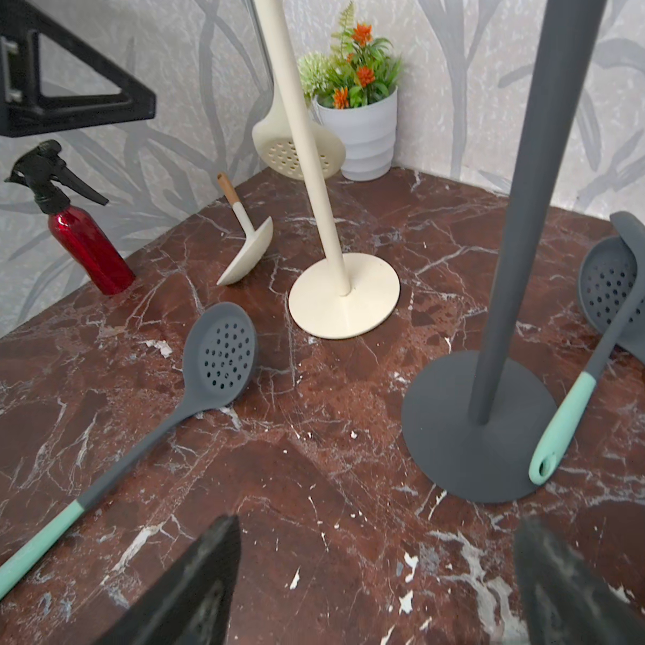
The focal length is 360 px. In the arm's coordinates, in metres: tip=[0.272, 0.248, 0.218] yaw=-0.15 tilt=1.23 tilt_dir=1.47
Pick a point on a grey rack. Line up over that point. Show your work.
Grey rack: at (523, 222)
Spot straight below the gripper: (416, 634)
Error right in the picture ~ 0.072 m
Error up in the picture ~ 0.129 m
Picture right, in the arm's axes = (cos(yaw), sin(yaw)) = (cos(-0.15), sin(-0.15)) = (0.989, -0.149)
Picture up, in the arm's axes = (-sin(yaw), cos(yaw)) = (0.149, 0.989)
Move = error right * picture right + error up * picture up = 0.072 * (0.989, -0.149) + 0.129 * (0.149, 0.989) = (0.090, 0.117) m
New position = tip + move = (0.272, 0.248) + (0.090, 0.117) = (0.362, 0.365) m
Length of the move = sqrt(0.090**2 + 0.117**2) = 0.148 m
Lined up already (within 0.02 m)? 0.148 >= 0.02, so no
